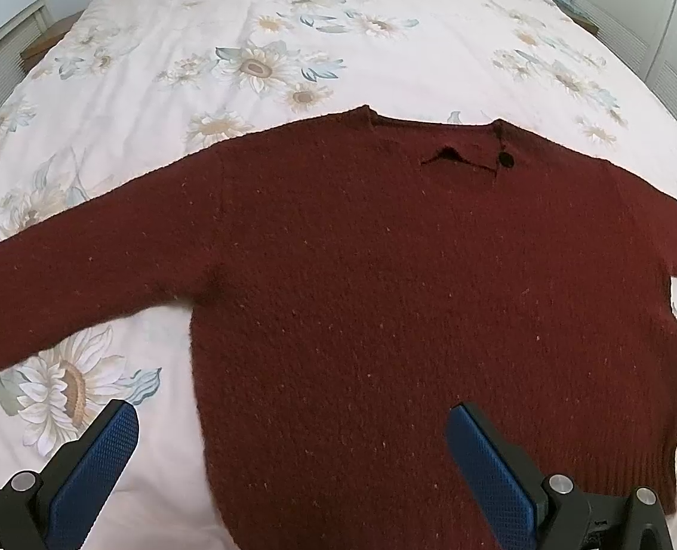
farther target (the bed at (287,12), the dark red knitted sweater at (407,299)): The bed.
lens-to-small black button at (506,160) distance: 37.4cm.
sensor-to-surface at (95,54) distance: 56.4cm.
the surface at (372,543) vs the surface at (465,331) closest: The surface at (372,543).
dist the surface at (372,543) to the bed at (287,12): 83.6cm.
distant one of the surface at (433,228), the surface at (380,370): The surface at (433,228).
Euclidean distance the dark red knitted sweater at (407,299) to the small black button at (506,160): 22.1cm.
